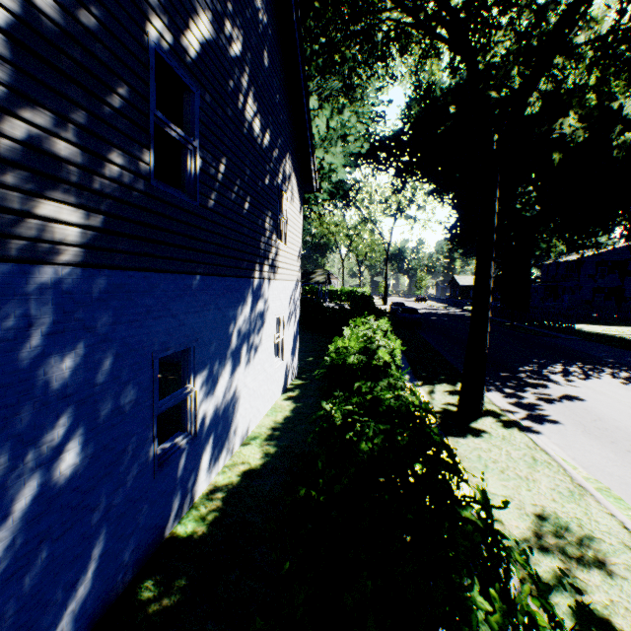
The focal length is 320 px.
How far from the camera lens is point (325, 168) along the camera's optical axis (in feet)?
45.3

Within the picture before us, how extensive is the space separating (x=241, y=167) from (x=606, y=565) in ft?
26.3

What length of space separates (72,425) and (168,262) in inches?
79.9

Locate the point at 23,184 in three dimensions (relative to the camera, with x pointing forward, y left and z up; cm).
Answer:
(227, 210, 94)

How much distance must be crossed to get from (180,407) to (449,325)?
2683cm

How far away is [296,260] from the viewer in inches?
425

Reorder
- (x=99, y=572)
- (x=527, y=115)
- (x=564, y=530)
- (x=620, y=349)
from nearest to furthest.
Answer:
1. (x=99, y=572)
2. (x=564, y=530)
3. (x=620, y=349)
4. (x=527, y=115)

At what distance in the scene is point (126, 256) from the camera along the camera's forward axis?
3.27 m

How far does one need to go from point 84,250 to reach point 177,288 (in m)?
1.43

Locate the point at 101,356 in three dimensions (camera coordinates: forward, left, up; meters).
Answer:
(3.02, 2.05, -0.39)

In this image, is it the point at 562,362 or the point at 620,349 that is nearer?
the point at 562,362

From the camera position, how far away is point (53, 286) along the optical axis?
8.30 ft

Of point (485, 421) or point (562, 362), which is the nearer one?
point (485, 421)

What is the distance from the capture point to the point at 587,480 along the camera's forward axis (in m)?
5.89

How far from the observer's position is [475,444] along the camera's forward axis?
22.6ft

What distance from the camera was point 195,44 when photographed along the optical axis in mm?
4277

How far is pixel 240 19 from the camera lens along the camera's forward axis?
556 centimetres

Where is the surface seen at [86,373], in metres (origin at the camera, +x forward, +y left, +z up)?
(2.87, 2.08, -0.52)

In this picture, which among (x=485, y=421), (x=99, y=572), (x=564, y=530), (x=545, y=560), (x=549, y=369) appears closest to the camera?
(x=99, y=572)

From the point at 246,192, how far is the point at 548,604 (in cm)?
660

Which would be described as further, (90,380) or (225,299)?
(225,299)

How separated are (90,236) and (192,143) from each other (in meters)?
2.24

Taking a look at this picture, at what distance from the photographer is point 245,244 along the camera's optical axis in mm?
6371
